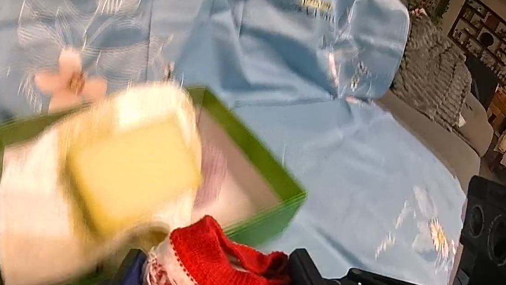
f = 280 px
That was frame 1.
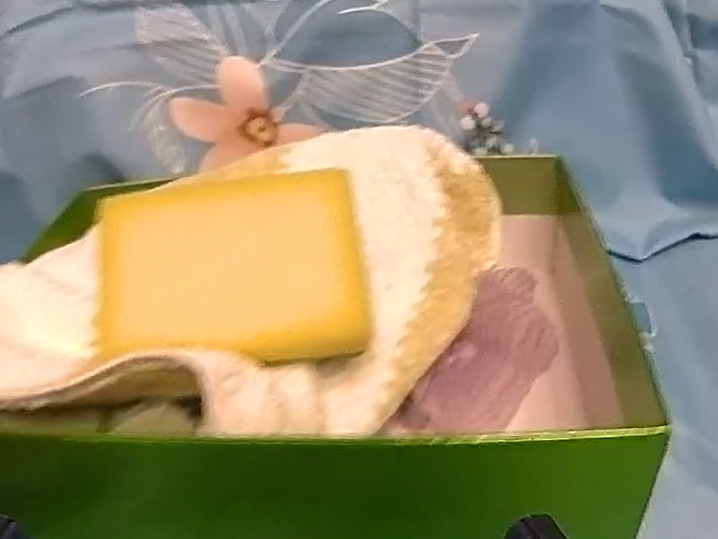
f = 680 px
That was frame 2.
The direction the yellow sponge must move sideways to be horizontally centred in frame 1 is right.
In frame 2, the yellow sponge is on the left.
